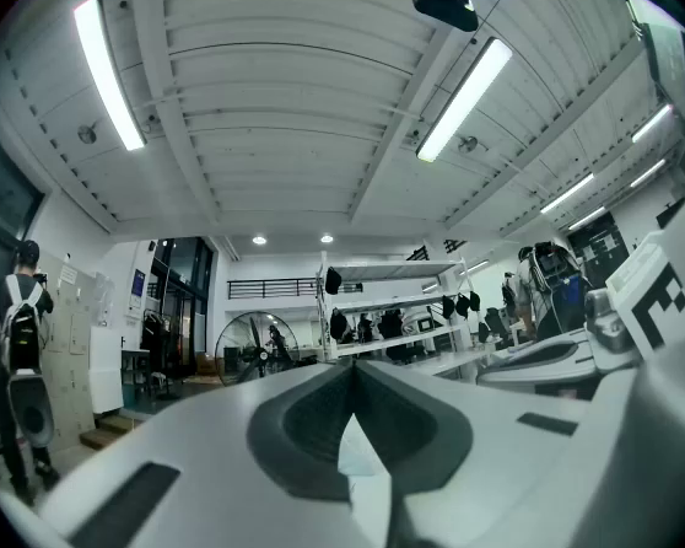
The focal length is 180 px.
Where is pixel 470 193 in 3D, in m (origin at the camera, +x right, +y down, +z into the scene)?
(2.041, -1.292, 2.445)

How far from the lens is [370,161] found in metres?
1.849

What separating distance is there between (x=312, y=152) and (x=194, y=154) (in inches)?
46.69

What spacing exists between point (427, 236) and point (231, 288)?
725.0 centimetres

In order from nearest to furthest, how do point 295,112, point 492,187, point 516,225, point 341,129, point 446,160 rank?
point 295,112 → point 341,129 → point 446,160 → point 492,187 → point 516,225

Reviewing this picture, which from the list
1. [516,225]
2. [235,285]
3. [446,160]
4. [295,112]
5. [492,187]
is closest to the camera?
[295,112]

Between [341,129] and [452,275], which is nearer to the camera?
[341,129]

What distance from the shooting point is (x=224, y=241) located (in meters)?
6.088

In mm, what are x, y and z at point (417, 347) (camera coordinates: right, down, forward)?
(1284, 1262, 2914)

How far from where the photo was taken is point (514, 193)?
237.5 cm

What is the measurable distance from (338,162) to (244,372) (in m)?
2.196

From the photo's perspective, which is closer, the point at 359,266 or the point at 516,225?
the point at 359,266

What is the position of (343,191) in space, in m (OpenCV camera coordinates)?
(0.002, -1.070, 2.269)

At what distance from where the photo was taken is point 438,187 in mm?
2308

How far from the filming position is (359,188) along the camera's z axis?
7.369ft

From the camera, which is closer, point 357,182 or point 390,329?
point 357,182

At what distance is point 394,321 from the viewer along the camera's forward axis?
3.442 m

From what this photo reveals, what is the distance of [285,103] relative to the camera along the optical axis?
45.31 inches

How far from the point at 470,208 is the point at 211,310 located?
761.9 cm

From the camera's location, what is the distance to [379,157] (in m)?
1.669

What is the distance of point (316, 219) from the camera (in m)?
2.575

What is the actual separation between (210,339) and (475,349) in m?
7.041

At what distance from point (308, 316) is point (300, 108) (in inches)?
273.45
